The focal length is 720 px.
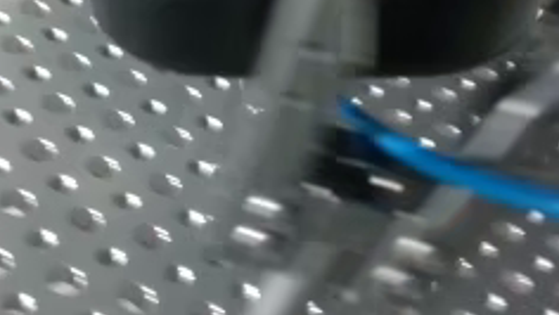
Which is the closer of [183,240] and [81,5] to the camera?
[183,240]

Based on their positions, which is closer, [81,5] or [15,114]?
[15,114]

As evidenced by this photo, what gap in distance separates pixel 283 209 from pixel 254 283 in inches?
5.12

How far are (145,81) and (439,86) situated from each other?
0.121 meters

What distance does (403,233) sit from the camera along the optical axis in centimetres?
9.2

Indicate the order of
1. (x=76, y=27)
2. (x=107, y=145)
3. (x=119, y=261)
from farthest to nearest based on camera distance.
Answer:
1. (x=76, y=27)
2. (x=107, y=145)
3. (x=119, y=261)

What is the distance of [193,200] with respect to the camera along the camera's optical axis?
0.227 m

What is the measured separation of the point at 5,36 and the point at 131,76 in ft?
0.148

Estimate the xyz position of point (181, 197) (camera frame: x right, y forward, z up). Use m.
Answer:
(-0.031, 0.226, -0.013)

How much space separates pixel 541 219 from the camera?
268 millimetres

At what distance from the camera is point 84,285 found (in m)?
0.199

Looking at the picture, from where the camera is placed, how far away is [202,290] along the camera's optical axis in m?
0.209

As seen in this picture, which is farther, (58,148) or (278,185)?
(58,148)

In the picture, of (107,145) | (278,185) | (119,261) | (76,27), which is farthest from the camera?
(76,27)

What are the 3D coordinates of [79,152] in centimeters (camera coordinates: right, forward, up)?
(-6.3, 22.4, 0.1)

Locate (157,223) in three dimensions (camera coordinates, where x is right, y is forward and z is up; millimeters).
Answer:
(-37, 218, -20)

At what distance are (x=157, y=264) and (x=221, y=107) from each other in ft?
0.222

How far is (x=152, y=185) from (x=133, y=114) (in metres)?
0.029

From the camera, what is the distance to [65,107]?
0.234 m

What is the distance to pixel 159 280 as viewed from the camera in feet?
0.678

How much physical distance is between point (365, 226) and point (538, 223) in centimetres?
19.3

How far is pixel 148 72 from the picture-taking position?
253 millimetres

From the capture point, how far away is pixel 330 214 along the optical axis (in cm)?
9.0
